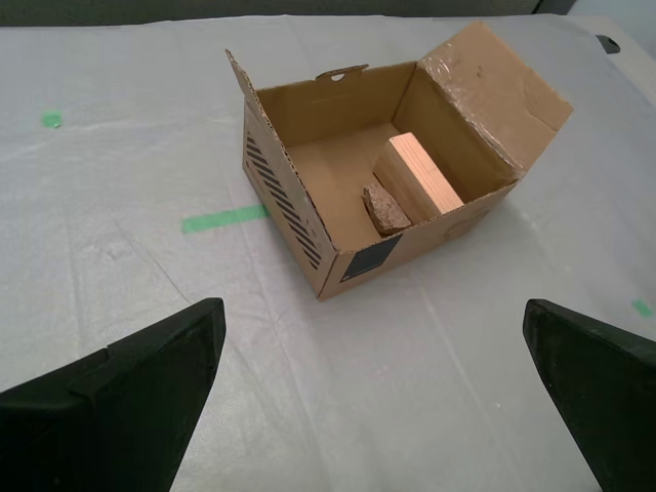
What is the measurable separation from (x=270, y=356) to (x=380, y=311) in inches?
4.23

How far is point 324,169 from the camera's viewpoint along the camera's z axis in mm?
432

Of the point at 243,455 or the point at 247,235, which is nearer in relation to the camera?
the point at 243,455

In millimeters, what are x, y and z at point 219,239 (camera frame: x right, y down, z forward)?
(-106, -9, 364)

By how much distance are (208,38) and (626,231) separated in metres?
0.57

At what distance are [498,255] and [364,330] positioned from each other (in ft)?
0.59

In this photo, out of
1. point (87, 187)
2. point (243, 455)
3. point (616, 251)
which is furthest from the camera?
point (616, 251)

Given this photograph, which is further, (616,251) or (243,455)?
(616,251)

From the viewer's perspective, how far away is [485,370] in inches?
14.18

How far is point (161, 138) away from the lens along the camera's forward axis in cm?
40.6

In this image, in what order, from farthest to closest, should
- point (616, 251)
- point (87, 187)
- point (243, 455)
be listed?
1. point (616, 251)
2. point (87, 187)
3. point (243, 455)

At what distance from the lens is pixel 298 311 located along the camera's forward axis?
34.9 cm

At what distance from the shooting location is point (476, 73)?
403 millimetres

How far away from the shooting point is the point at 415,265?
400 mm

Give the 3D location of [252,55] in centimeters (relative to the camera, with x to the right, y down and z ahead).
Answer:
(-10.5, -24.5, 50.4)

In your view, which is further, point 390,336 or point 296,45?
point 296,45

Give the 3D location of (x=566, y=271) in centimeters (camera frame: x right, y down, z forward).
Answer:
(25.4, 2.4, 44.1)

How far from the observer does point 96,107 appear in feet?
1.34

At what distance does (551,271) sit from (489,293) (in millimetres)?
91

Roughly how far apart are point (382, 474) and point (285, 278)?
175 mm

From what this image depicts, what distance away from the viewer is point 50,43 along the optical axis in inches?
17.03

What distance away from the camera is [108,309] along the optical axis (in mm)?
313

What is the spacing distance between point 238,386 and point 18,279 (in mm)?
190
